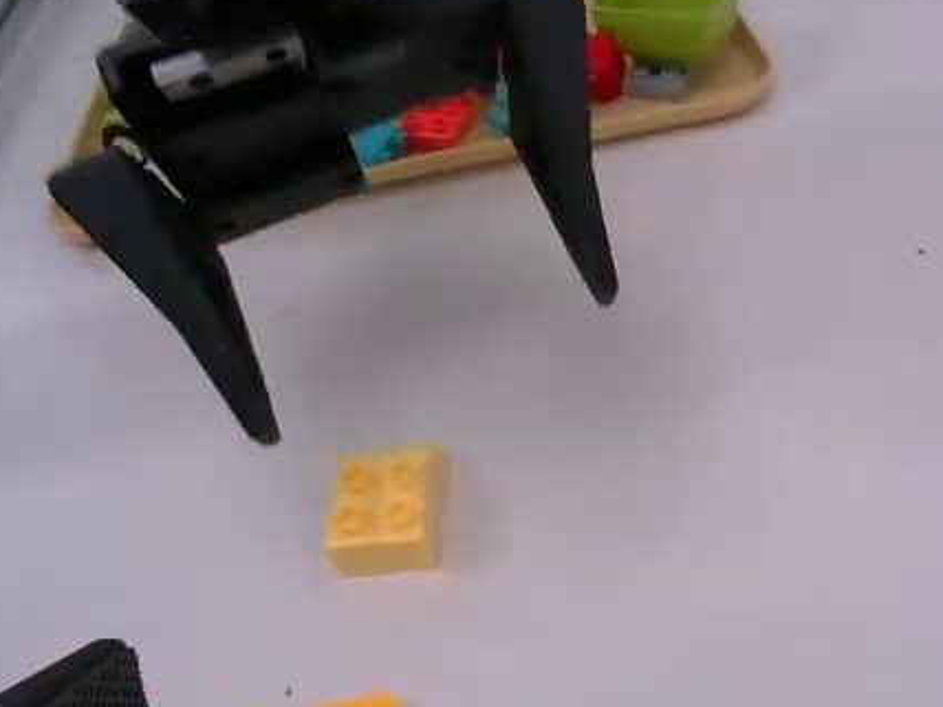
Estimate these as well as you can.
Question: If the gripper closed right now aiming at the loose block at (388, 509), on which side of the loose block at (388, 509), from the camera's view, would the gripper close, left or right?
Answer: right

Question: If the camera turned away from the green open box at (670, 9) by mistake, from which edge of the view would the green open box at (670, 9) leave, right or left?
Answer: right

